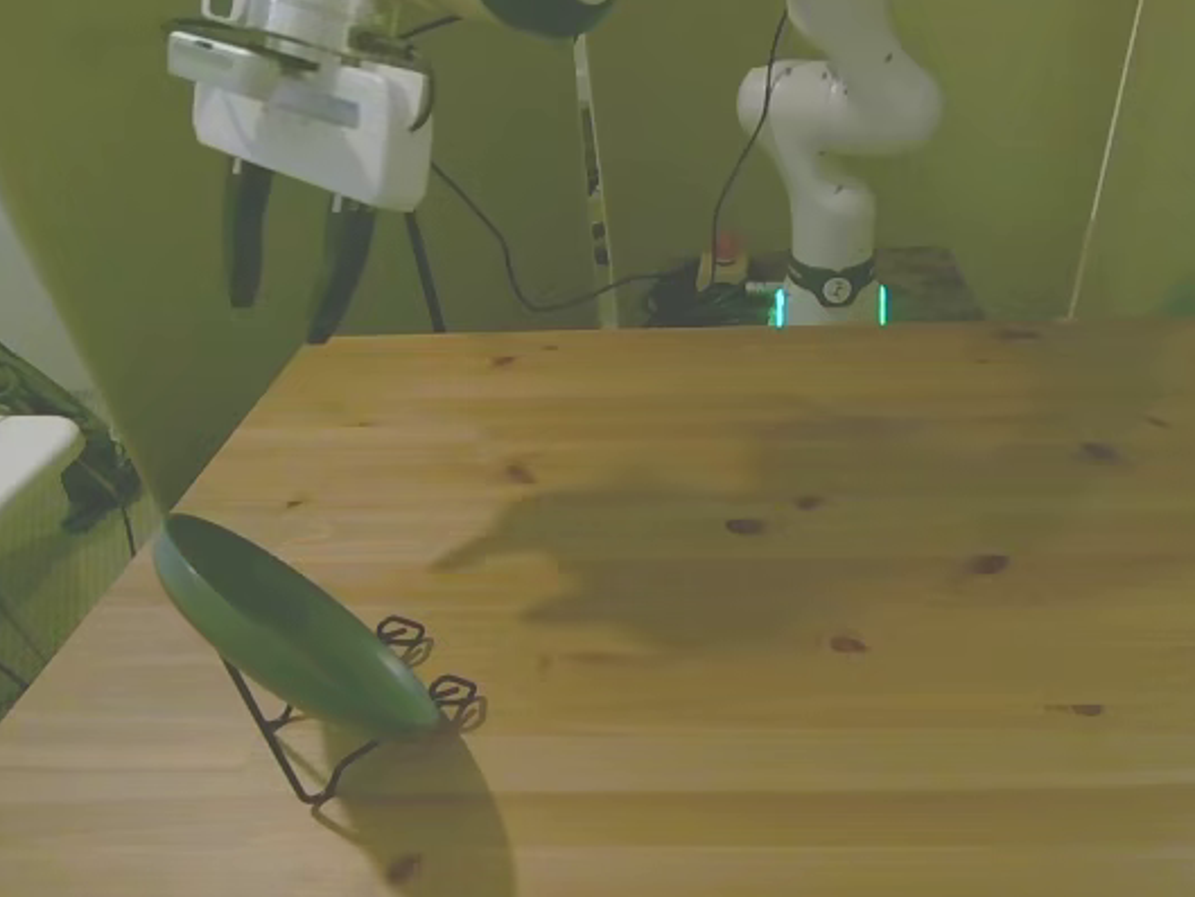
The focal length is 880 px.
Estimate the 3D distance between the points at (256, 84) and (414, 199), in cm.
14.1
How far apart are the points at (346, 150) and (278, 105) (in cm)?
7.3
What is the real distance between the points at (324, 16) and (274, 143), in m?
0.089
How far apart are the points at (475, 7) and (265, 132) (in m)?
0.154
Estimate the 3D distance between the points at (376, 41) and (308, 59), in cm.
4.5
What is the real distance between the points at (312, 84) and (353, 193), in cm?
7.5
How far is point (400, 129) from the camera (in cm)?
50.7
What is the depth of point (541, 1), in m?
0.528
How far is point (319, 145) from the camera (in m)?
0.528
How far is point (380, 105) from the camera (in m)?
0.499
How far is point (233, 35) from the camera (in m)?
0.549
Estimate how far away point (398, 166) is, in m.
0.512
